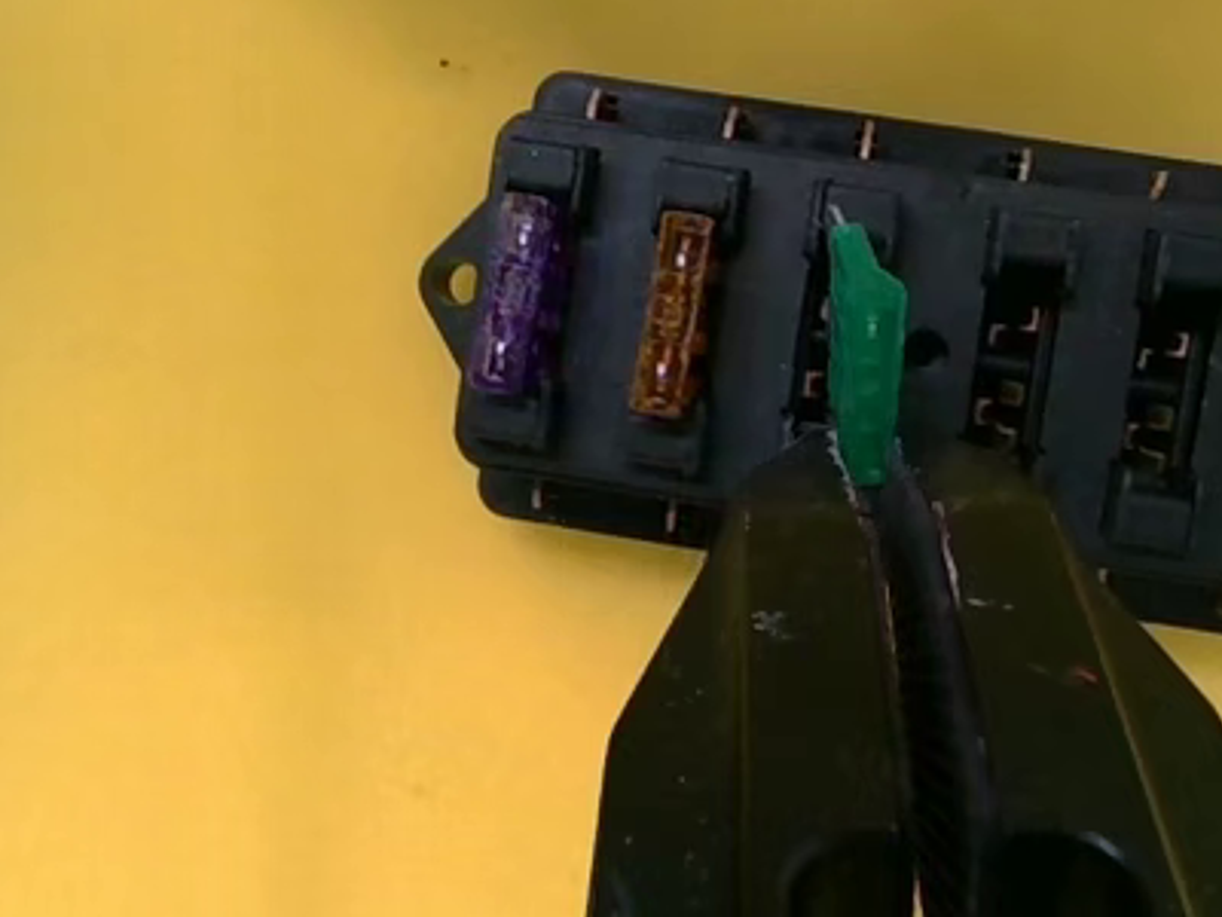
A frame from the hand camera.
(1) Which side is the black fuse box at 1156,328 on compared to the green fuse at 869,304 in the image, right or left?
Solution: right
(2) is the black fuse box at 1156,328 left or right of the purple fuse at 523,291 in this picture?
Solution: right
